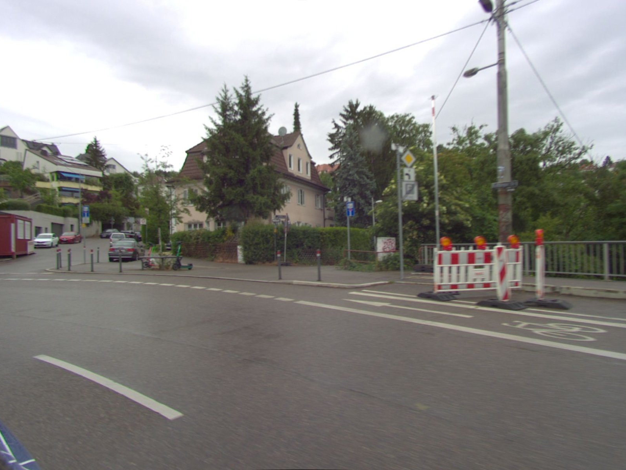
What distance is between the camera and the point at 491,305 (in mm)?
7775

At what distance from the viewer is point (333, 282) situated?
11.4 metres

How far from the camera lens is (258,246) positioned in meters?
22.9

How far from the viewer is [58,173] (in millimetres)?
70252

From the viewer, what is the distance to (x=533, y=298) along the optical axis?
843cm

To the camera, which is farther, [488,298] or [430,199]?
[430,199]

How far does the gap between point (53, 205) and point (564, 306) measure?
72088mm

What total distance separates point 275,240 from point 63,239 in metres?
37.4

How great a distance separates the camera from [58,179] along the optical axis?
7122 cm

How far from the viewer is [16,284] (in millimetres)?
12666

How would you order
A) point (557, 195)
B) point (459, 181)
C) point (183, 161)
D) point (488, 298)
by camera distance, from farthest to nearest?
point (183, 161), point (557, 195), point (459, 181), point (488, 298)

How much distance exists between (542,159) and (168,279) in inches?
959

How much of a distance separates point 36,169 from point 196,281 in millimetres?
78001

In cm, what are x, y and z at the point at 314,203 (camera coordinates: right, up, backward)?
(15, 315, -4090)

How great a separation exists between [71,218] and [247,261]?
161ft

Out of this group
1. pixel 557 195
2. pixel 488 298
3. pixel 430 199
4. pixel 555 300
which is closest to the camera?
pixel 555 300

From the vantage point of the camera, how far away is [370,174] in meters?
42.9

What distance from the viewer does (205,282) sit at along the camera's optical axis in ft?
41.3

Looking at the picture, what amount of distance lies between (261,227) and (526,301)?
17176mm

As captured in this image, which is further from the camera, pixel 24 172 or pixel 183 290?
pixel 24 172

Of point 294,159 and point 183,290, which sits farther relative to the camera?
point 294,159

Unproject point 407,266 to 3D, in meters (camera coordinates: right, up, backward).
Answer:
(3.96, -1.27, -16.43)

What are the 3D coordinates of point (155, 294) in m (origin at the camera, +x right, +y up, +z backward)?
(-4.18, -1.53, -10.28)
